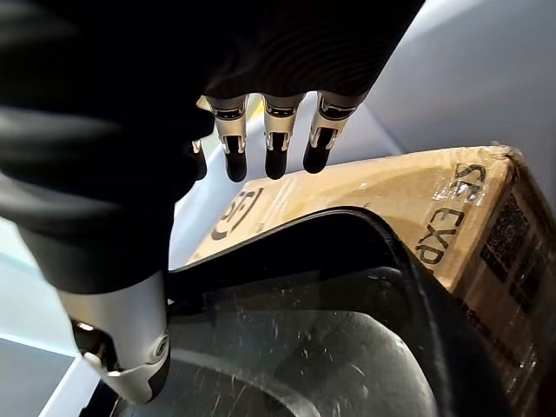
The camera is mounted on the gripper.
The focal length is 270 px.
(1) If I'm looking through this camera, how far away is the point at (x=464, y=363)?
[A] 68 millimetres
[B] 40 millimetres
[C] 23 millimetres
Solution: A
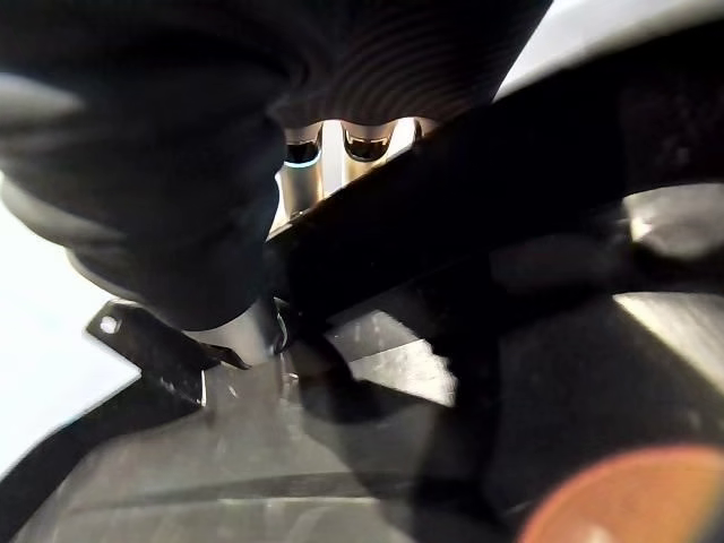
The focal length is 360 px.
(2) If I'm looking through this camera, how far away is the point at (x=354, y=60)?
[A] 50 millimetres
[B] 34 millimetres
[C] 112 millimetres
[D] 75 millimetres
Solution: D
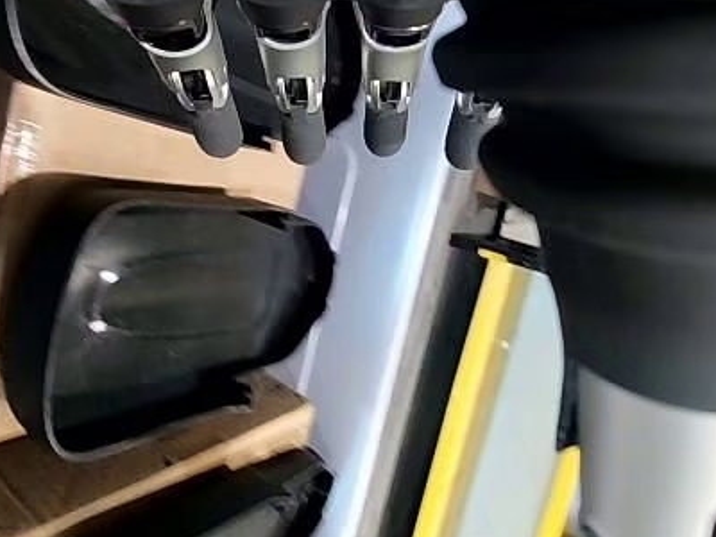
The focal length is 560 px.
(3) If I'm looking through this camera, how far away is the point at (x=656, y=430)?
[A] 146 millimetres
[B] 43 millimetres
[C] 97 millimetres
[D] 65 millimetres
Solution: D
